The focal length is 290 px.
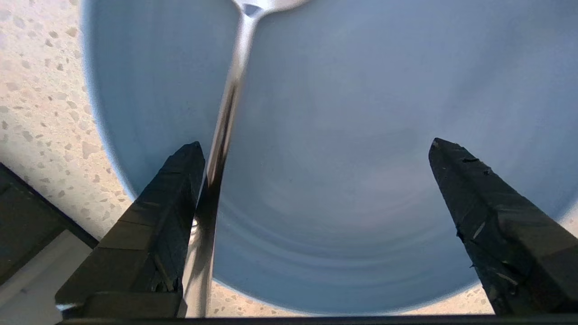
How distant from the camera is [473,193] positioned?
8.5cm

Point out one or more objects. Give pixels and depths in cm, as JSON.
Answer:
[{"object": "silver spoon", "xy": [232, 90], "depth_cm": 12.9}, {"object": "blue plate", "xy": [343, 149], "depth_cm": 14.6}]

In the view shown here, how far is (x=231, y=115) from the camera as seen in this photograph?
13.2 centimetres

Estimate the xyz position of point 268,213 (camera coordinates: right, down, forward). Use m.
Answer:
(-0.010, 0.023, 0.144)

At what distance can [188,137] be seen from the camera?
12.4cm

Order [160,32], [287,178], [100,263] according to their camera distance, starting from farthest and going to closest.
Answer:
[287,178]
[160,32]
[100,263]

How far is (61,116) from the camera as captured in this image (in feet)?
0.408

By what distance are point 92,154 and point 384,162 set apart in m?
0.139

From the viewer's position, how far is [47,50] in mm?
117

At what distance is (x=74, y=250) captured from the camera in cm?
14.0

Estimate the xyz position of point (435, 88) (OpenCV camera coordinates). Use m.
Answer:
(0.069, -0.037, 0.135)

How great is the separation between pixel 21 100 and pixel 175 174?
0.085 meters

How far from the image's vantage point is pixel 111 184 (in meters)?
0.136

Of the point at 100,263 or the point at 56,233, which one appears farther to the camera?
the point at 56,233

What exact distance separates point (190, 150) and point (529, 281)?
0.107 m

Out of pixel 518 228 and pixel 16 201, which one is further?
pixel 16 201

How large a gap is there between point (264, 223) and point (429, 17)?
11.8cm

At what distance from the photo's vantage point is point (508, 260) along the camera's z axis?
7.0cm
